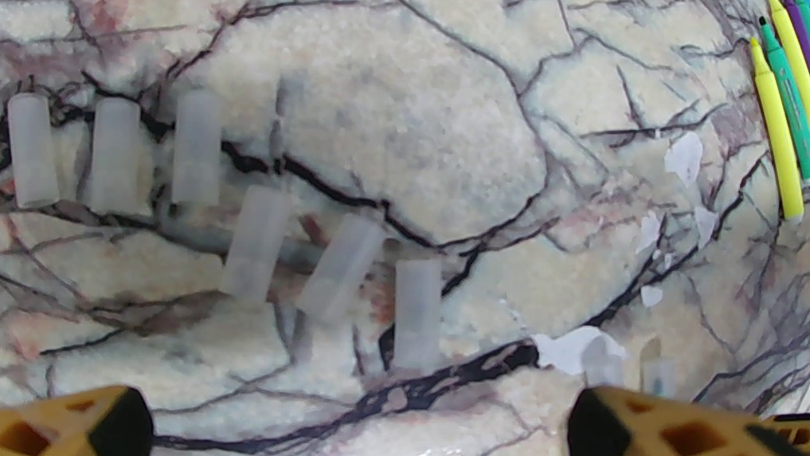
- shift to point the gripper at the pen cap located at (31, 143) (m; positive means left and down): [0.10, -0.02]
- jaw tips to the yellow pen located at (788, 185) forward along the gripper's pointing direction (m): 0.14
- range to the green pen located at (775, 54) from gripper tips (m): 0.36
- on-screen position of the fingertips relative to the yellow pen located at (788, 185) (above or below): below
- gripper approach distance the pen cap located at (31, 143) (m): 0.08
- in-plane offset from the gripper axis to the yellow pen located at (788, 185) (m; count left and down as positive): [-0.28, 0.05]
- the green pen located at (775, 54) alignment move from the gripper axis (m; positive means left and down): [-0.30, -0.02]
